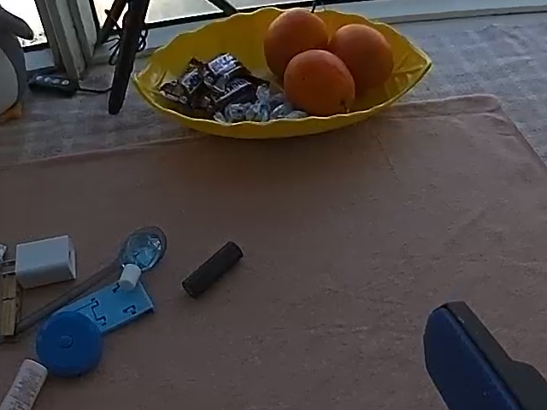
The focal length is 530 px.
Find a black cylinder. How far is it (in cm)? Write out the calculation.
Pixel: (213, 268)
Endpoints: (186, 292), (239, 247)
Size in the image = √((239 - 186)² + (292 - 247)²) = 70 px
Physical size ≈ 5.5 cm
Distance = focal length × physical size / size in the image = 530 × 5.5 / 70 = 41.6 cm
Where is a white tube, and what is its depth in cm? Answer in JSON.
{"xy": [19, 403], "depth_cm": 32.0}
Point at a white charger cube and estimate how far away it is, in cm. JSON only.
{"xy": [46, 260], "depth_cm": 40.9}
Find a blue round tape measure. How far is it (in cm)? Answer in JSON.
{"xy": [67, 343], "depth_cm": 35.5}
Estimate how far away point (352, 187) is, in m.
0.456
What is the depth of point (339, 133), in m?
0.513
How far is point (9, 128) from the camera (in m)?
0.596
